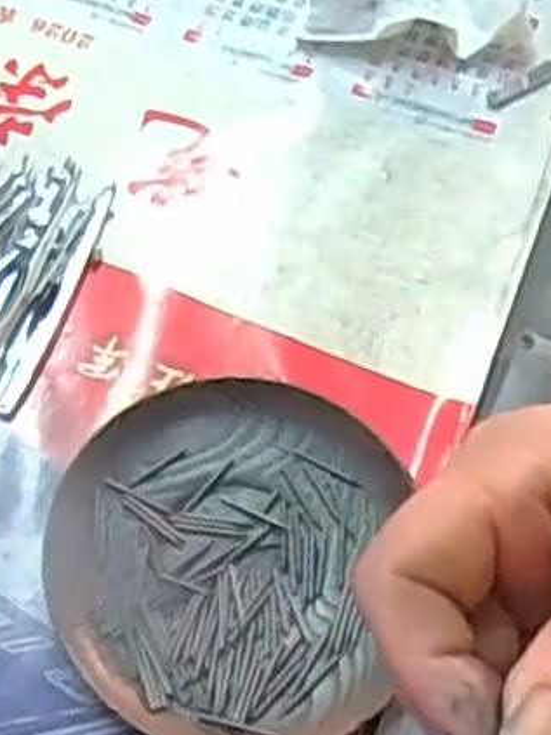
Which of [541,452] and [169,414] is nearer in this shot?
[541,452]

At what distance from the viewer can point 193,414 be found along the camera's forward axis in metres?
0.347

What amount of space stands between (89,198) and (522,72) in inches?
7.82

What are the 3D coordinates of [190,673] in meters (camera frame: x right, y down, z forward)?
(-0.026, 0.089, 0.306)

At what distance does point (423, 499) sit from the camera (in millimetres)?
221

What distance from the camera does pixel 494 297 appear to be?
39.2cm

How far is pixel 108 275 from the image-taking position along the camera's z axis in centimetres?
38.3

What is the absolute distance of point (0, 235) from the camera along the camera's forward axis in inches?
14.52

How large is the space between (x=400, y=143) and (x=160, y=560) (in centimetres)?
20.5

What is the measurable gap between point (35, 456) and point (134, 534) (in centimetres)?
4.7

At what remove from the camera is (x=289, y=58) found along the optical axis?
44.7 centimetres

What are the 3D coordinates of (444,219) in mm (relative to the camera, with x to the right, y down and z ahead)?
(66, -59, 406)

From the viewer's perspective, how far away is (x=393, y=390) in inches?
14.63

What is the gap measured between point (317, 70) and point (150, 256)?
0.410 ft

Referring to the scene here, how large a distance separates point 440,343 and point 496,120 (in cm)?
11.5

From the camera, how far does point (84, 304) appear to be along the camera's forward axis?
37.6cm

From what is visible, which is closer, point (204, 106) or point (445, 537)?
point (445, 537)

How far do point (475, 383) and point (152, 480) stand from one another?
0.395 feet

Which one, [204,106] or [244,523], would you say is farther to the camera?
[204,106]

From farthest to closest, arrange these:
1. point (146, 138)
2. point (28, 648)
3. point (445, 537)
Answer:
point (146, 138) > point (28, 648) > point (445, 537)

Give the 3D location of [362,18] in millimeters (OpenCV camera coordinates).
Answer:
(39, -158, 447)

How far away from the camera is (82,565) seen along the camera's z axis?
318 millimetres

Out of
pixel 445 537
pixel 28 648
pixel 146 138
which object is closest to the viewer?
pixel 445 537
